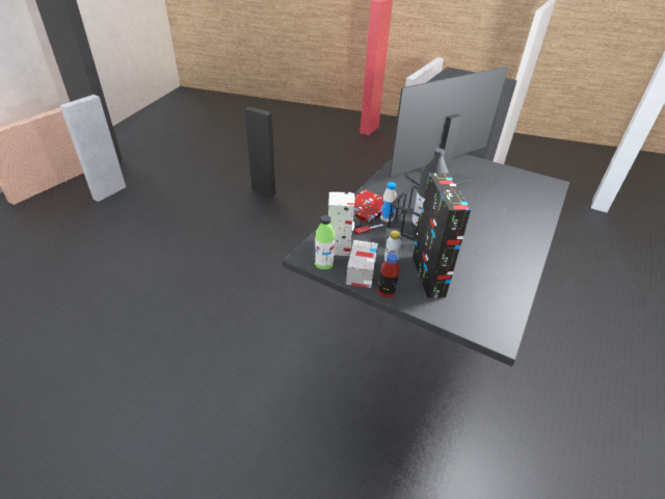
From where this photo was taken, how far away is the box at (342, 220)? 1.34 m
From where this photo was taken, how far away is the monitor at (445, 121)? 1.67 m
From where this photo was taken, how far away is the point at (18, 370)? 1.89 m
